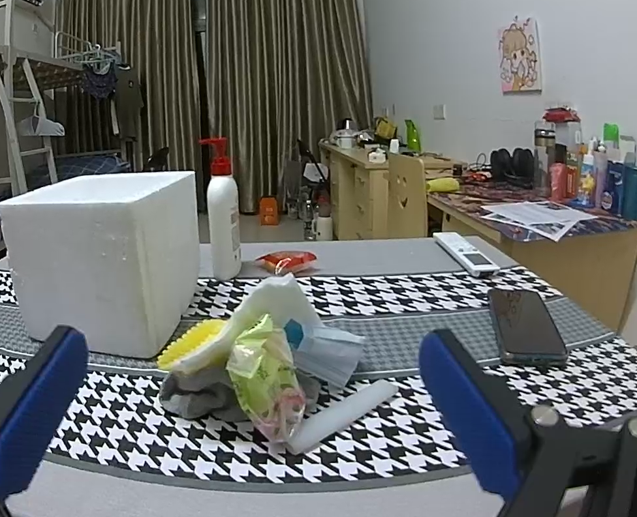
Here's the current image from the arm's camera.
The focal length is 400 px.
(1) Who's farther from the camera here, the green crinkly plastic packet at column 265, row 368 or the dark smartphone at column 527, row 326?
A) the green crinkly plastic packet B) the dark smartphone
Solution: B) the dark smartphone
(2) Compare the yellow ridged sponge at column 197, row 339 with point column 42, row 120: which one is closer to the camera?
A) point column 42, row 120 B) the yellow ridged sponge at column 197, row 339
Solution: B) the yellow ridged sponge at column 197, row 339
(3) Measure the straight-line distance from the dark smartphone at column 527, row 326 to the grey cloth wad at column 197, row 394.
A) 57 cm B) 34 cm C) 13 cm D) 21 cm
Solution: B) 34 cm
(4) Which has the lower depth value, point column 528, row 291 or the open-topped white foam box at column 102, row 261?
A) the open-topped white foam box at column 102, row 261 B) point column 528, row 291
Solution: A) the open-topped white foam box at column 102, row 261
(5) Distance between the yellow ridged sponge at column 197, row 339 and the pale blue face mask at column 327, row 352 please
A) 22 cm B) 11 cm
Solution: B) 11 cm
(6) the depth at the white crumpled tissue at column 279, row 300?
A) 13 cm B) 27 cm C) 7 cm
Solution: B) 27 cm
